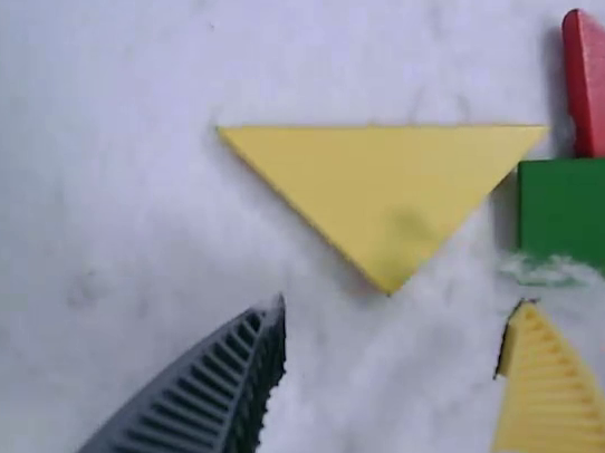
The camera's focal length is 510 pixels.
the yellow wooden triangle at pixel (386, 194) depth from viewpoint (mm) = 128
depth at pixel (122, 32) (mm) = 134
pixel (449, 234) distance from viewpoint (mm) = 128
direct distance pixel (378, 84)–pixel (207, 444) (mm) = 98
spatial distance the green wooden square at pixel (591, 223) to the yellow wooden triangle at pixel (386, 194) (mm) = 51
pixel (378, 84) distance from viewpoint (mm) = 137
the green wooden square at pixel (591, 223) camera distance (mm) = 126
